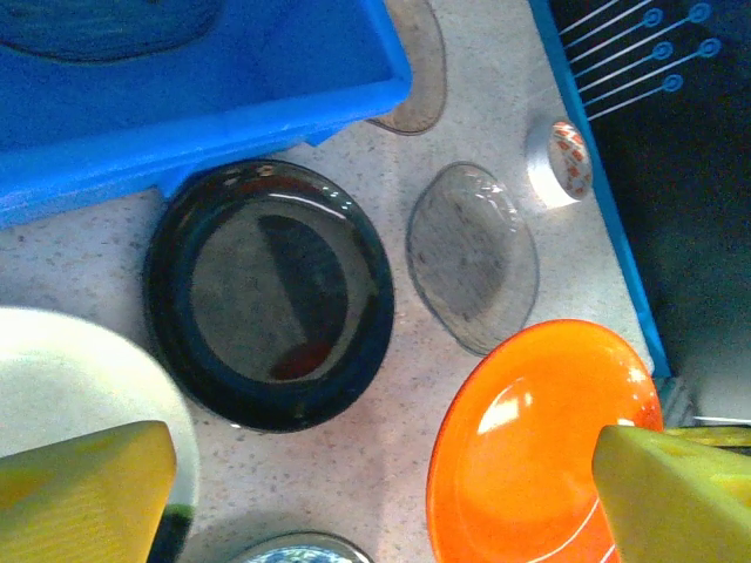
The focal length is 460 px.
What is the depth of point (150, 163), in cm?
14.3
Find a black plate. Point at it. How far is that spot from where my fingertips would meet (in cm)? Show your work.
Where the fingertips would meet: at (381, 448), depth ≈ 9.3 cm
Black plate: at (269, 293), depth ≈ 25.9 cm
Ahead = object depth - fingertip depth = 25.9 - 9.3 = 16.6 cm
Right of the fingertips ≈ -6.1 cm
Down from the fingertips ≈ -2.7 cm
Total distance = sqrt(ahead^2 + right^2 + down^2) = sqrt(16.6^2 + (-6.1)^2 + (-2.7)^2) = 17.9 cm
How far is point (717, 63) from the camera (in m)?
0.468
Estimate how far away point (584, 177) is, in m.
0.486
